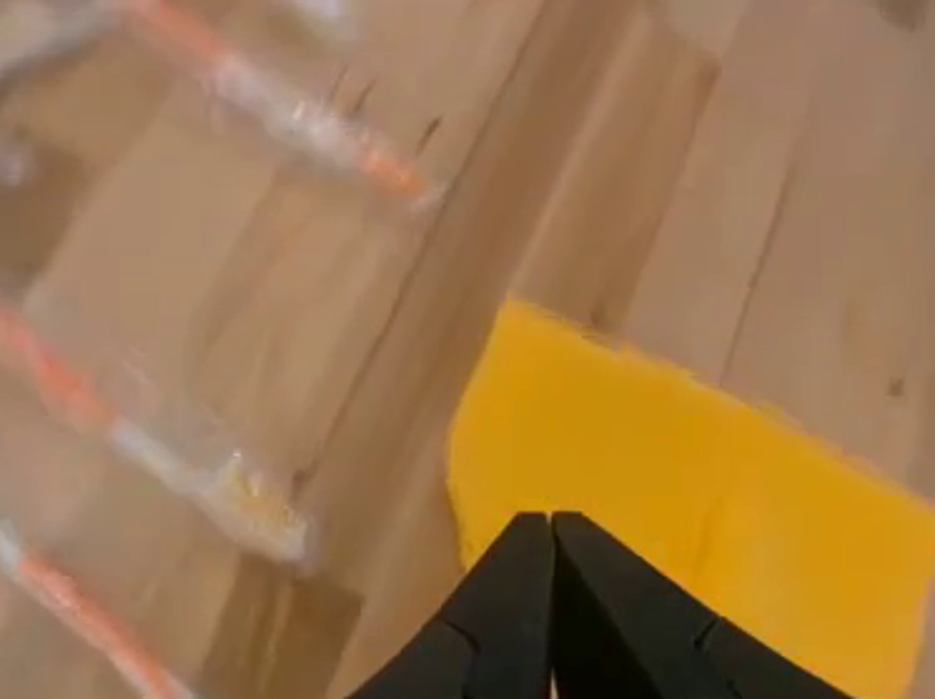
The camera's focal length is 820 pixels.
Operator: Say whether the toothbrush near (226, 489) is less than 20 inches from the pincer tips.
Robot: Yes.
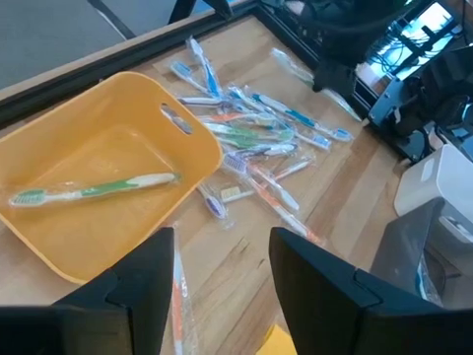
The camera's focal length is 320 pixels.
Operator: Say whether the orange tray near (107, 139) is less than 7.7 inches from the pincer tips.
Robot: No.
